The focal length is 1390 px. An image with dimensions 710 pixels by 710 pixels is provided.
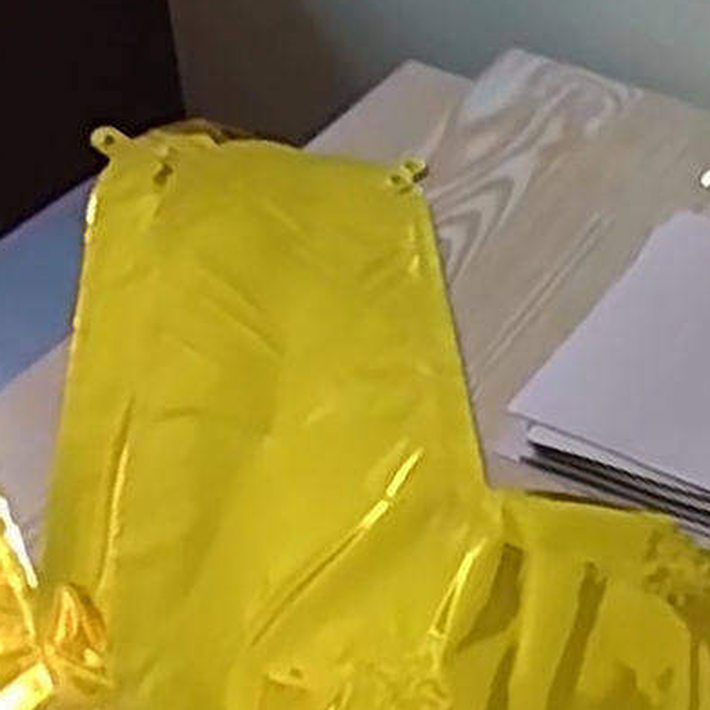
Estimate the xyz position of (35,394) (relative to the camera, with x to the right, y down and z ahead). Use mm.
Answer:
(-132, 17, 597)

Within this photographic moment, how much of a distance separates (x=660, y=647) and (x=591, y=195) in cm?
29.7

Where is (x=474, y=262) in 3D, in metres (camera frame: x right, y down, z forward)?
(0.058, -0.044, 0.675)

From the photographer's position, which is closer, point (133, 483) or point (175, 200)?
point (133, 483)

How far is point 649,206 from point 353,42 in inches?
21.70

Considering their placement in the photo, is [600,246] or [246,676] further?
[600,246]

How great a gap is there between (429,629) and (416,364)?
0.509ft

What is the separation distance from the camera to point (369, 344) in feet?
2.062

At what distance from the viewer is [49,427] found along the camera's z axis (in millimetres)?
581

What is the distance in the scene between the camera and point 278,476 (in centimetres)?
55.6

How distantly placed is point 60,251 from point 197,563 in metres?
0.259

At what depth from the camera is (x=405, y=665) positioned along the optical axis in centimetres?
48.1

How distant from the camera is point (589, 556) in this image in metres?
0.520

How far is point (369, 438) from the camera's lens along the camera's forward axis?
1.898ft

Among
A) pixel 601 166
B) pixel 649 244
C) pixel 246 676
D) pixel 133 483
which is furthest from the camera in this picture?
pixel 601 166

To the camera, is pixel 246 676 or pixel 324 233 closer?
pixel 246 676

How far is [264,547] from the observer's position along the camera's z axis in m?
0.526

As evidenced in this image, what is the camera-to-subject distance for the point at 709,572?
0.509 meters

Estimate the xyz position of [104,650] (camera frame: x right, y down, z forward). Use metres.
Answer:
(-0.086, 0.102, 0.483)

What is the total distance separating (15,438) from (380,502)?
15.1 centimetres

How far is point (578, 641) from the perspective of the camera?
484mm

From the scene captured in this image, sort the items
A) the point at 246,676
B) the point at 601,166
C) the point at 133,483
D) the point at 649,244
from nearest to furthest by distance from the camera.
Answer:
the point at 246,676 → the point at 133,483 → the point at 649,244 → the point at 601,166

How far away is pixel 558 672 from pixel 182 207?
1.054 ft
